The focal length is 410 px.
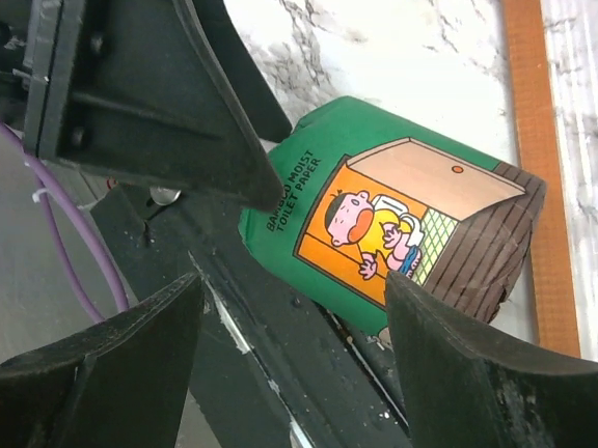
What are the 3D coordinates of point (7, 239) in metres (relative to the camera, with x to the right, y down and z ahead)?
(-0.281, 0.015, 0.396)

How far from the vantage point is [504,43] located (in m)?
0.262

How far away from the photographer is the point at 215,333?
310 mm

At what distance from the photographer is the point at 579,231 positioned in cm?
23.7

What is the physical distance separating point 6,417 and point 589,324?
276 millimetres

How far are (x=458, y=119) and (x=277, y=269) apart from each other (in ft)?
0.533

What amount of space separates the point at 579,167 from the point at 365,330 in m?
0.171

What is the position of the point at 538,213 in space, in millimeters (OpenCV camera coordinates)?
(97, -4, 161)

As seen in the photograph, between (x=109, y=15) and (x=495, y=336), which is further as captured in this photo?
(x=109, y=15)

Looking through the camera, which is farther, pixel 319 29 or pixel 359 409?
pixel 319 29

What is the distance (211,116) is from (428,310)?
96 mm

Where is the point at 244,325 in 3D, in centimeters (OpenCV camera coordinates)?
(-4.1, 7.6, 30.5)

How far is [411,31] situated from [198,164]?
0.209 m

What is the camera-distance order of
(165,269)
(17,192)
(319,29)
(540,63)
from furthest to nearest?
(17,192) > (165,269) > (319,29) > (540,63)

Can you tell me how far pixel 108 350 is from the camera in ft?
0.267

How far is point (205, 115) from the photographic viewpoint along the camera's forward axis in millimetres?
142

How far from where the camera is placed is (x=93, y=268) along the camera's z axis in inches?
14.04

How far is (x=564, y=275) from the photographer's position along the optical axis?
0.219 meters

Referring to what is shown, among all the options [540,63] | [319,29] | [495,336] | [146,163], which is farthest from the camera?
[319,29]

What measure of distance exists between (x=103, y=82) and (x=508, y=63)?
0.243m

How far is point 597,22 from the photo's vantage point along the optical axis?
0.801 ft

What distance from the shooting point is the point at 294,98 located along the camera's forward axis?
1.015 ft

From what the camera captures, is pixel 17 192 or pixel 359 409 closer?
pixel 359 409
